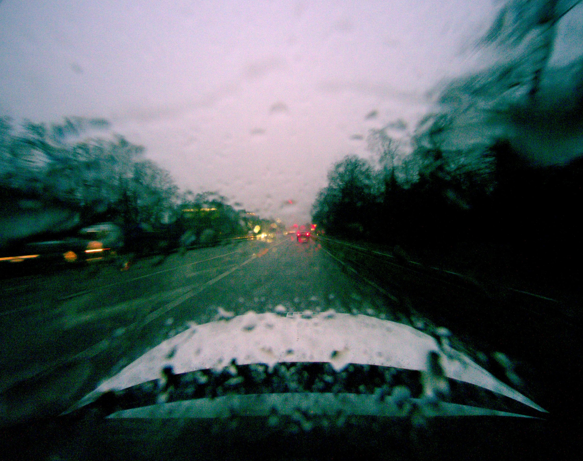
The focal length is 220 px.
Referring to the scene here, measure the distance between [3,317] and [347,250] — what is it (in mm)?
14884

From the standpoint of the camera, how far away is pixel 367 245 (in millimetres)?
21090

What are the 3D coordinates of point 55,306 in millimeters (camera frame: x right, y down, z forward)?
(-5882, 1857, 5337)

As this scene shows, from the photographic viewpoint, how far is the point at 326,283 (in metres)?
6.35

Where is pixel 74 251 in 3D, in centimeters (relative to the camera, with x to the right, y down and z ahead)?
(-1362, 139, 1345)

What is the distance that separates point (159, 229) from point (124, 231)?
21.0 feet

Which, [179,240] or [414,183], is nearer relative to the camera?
[414,183]

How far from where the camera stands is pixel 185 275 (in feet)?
27.5

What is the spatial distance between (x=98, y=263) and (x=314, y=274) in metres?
15.3

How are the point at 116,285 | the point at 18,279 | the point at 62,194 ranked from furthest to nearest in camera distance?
the point at 62,194 → the point at 18,279 → the point at 116,285

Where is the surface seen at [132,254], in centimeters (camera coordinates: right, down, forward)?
(-1307, 202, 1751)

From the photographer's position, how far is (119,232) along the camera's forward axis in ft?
89.7

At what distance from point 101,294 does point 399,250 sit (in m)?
16.3

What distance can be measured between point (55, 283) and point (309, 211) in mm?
41919

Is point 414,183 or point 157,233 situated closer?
point 414,183

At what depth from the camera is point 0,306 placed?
550 centimetres

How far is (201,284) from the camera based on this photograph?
6429 mm

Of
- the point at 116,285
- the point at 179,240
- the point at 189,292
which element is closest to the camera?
the point at 189,292

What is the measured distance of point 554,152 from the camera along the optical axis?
843 cm

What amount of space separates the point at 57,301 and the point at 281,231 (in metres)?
67.6

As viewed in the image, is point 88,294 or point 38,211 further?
point 38,211

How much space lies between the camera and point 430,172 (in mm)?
18999

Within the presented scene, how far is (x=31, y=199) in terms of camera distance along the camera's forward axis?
78.9 feet
